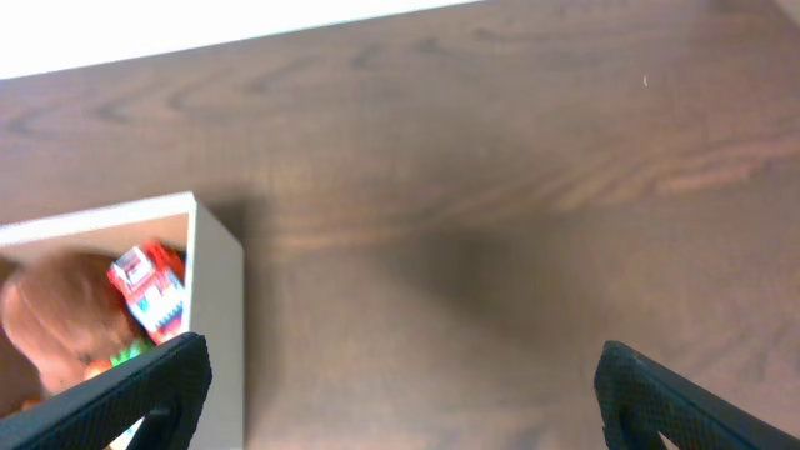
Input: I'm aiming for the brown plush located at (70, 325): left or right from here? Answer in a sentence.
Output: The lateral correction needed for the brown plush located at (70, 325) is to the left.
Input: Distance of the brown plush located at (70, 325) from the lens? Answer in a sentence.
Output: From the viewpoint of this photo, the brown plush located at (70, 325) is 11.9 inches away.
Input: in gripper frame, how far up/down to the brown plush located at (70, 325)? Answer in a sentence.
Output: In gripper coordinates, the vertical correction needed to align with the brown plush located at (70, 325) is 4.9 inches down.
